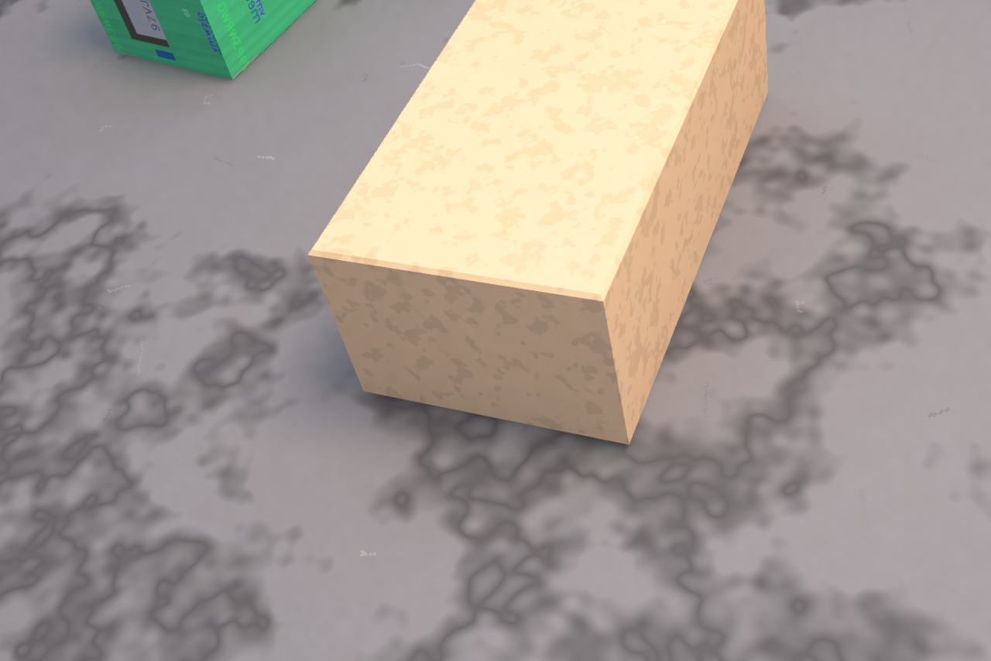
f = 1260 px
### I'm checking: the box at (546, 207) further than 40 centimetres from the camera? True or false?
false

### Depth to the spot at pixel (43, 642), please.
By my estimate, the spot at pixel (43, 642) is 23.8 centimetres from the camera.

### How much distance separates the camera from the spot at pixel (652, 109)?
The camera sees the spot at pixel (652, 109) at a depth of 24.4 centimetres.

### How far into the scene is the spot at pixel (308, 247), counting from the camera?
From where the picture was taken, the spot at pixel (308, 247) is about 30.0 centimetres away.

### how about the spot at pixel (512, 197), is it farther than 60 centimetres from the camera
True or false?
false

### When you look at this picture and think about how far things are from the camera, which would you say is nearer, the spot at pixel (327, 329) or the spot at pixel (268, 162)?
In the depth comparison of the spot at pixel (327, 329) and the spot at pixel (268, 162), the closer one is the spot at pixel (327, 329).

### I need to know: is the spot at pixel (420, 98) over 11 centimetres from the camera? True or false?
true

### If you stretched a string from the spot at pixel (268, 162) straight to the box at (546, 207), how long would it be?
Straight-line distance, the spot at pixel (268, 162) to the box at (546, 207): 11.9 centimetres.

